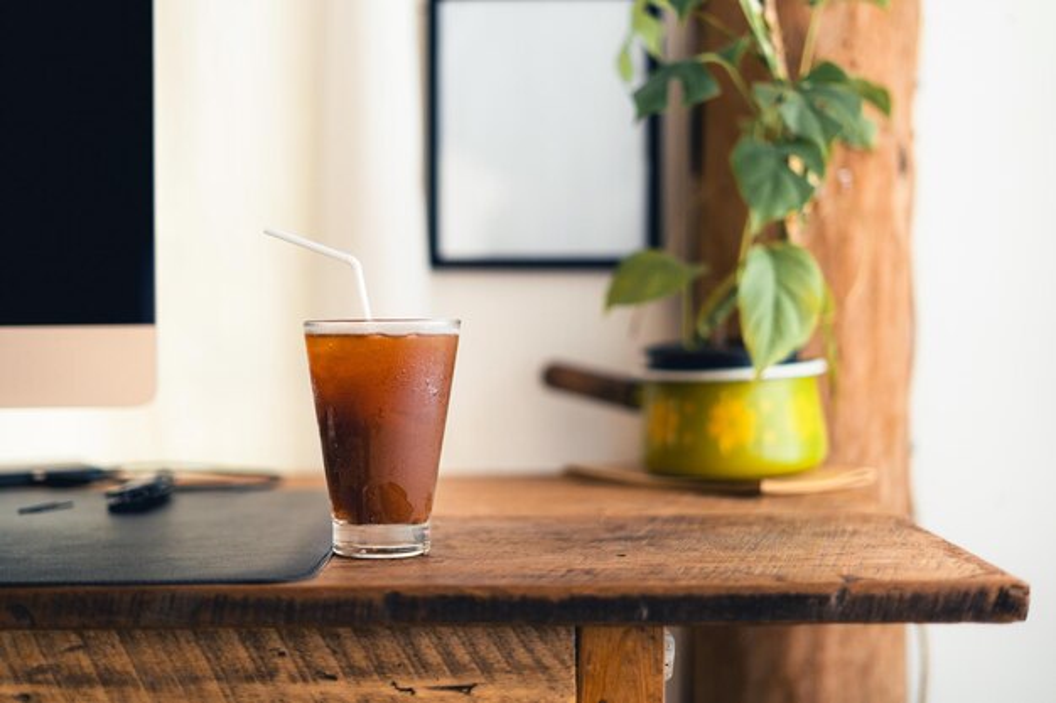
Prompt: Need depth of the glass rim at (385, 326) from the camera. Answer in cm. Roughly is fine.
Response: 85

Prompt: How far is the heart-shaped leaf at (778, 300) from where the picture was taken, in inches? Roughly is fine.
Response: 42

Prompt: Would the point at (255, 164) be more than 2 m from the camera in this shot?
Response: no

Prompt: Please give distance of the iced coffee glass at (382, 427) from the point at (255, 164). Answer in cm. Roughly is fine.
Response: 59

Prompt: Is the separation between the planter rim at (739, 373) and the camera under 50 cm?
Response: no

